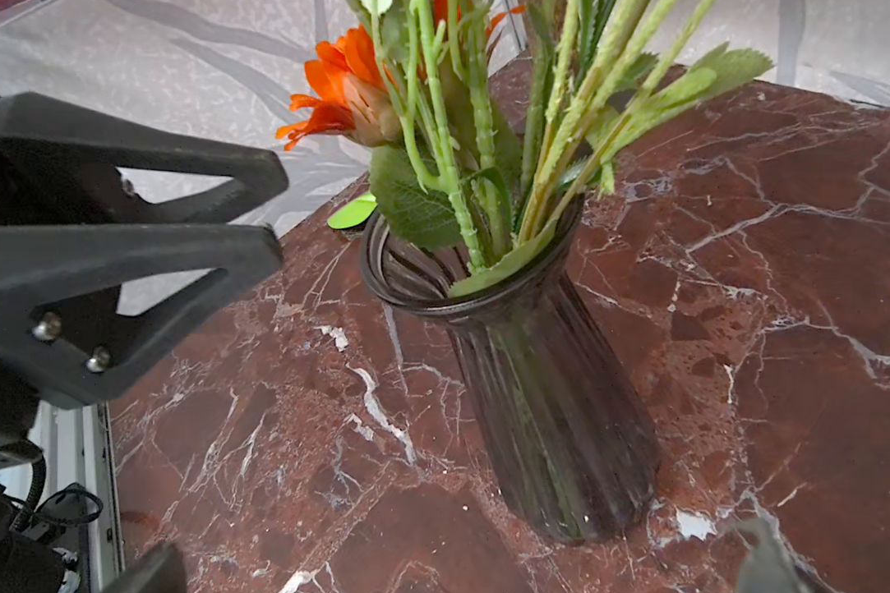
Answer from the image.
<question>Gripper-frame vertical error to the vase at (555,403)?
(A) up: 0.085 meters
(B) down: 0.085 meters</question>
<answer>B</answer>
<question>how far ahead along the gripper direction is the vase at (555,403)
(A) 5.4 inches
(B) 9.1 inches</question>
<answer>A</answer>
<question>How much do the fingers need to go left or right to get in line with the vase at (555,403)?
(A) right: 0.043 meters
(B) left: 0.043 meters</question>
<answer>A</answer>
